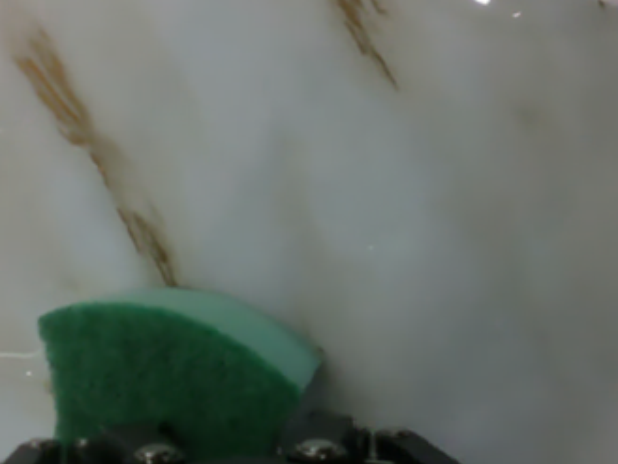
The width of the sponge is 3.4 cm.
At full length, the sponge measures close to 6.3 cm.
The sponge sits 20.2 cm from the camera.
